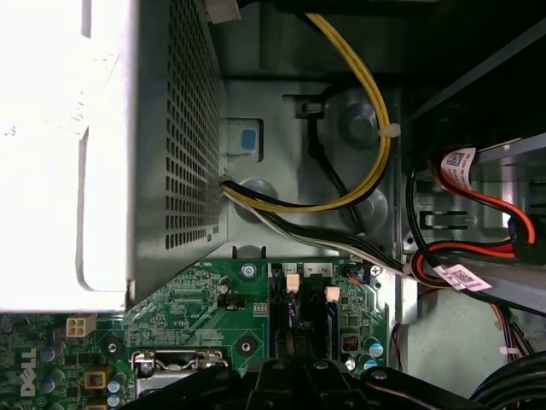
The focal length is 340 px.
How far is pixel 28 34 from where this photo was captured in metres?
0.052

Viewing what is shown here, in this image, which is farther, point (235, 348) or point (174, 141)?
point (235, 348)

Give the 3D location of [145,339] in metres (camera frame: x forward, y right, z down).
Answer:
(0.190, -0.071, 0.073)

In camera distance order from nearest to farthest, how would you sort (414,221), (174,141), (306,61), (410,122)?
(174,141) → (414,221) → (306,61) → (410,122)

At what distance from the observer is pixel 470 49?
0.161 m

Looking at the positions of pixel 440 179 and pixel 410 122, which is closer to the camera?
pixel 440 179

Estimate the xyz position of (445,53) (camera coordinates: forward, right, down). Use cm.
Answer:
(16.7, 8.7, -7.8)

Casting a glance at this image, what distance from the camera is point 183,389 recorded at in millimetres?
91

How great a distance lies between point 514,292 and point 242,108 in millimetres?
164

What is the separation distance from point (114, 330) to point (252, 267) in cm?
8.6

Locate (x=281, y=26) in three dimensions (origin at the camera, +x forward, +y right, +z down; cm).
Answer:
(14.5, 0.4, -7.9)

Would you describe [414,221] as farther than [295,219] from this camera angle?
No

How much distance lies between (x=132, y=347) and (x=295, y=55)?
18.3 centimetres

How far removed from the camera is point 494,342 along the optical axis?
0.216 meters

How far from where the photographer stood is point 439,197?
20.4 cm

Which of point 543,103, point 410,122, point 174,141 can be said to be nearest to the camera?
point 174,141

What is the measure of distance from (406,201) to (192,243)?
95mm

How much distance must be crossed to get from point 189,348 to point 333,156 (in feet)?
0.459

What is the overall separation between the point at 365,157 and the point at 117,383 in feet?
0.630

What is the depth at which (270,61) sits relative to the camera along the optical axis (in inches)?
7.23

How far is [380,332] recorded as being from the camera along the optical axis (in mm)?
194

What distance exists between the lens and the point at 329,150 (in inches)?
8.20

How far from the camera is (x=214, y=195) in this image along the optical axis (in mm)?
151
